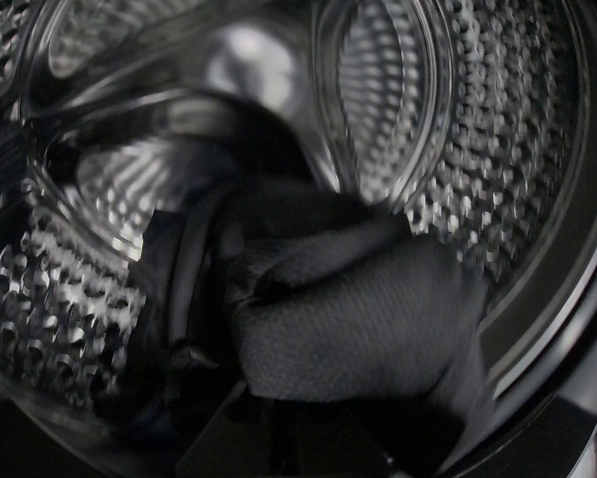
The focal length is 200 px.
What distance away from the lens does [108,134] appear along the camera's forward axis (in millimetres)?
121

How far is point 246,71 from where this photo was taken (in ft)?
0.423

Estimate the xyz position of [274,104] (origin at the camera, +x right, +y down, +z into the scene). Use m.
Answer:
(-0.019, -0.118, 0.152)

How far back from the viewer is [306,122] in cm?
16.9

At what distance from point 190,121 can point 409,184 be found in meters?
0.278

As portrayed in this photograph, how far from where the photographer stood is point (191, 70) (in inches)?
4.57

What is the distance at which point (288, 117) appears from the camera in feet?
0.536

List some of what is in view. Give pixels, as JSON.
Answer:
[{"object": "drum", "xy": [506, 142]}]

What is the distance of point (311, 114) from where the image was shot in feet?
0.542

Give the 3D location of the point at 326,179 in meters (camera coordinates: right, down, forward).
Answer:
(0.030, -0.064, 0.209)

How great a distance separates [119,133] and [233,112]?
0.361 feet

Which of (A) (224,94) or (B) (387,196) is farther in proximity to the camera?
(B) (387,196)

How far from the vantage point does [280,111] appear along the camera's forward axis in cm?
15.8

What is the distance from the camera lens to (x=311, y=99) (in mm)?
156

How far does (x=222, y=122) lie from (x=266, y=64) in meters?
0.062

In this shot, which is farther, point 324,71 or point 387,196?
point 387,196
